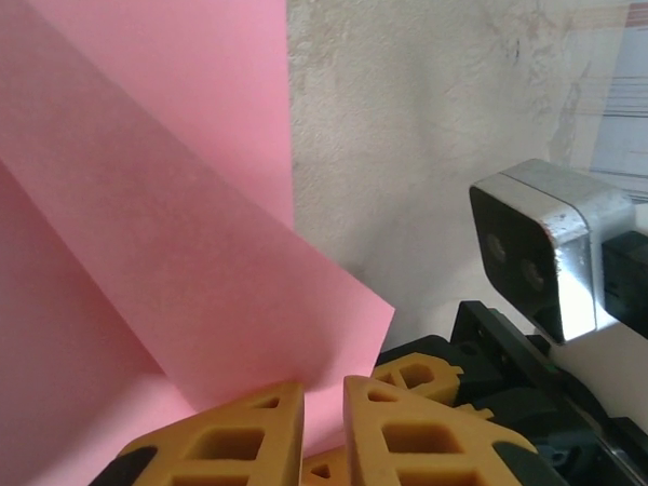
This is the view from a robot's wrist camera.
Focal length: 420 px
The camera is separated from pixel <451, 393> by 13.9 cm.
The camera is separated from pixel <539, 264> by 11.3 cm.
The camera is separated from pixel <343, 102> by 12.4 cm.
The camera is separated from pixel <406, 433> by 7.2 cm.
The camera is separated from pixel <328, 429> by 11.8 cm.
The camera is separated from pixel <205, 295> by 7.7 cm.
